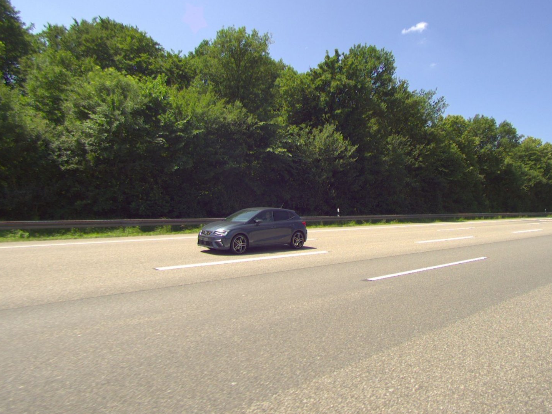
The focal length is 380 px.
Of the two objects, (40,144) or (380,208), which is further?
(380,208)

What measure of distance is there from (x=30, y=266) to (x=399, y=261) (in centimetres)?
936

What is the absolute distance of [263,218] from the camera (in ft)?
41.6

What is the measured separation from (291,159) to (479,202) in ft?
132

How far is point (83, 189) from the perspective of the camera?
71.6 ft

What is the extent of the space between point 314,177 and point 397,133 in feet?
55.2

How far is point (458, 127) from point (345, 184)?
26.3 metres

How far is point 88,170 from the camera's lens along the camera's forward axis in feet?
73.7

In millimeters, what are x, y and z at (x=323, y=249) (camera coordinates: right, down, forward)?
(1611, 1408, 13100)

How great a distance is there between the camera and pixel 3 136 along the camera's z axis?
19.0 m

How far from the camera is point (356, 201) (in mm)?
38886

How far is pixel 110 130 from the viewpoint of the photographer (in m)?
21.6

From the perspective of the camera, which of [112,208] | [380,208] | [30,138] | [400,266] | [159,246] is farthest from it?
[380,208]

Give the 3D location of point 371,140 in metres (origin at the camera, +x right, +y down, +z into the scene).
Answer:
(10.12, -6.76, 40.44)

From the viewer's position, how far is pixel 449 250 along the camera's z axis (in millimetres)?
13475

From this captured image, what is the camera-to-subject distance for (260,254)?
38.3 feet

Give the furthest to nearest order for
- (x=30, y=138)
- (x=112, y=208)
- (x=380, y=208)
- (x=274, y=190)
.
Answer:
(x=380, y=208) → (x=274, y=190) → (x=112, y=208) → (x=30, y=138)

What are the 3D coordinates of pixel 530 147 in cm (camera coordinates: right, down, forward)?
(4956, -1125, 7469)

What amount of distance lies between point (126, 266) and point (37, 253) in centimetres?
403

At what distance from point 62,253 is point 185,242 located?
14.5 ft

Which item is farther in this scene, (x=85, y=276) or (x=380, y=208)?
(x=380, y=208)

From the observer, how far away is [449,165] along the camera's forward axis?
5190 centimetres

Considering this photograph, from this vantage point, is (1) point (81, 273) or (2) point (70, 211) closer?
(1) point (81, 273)
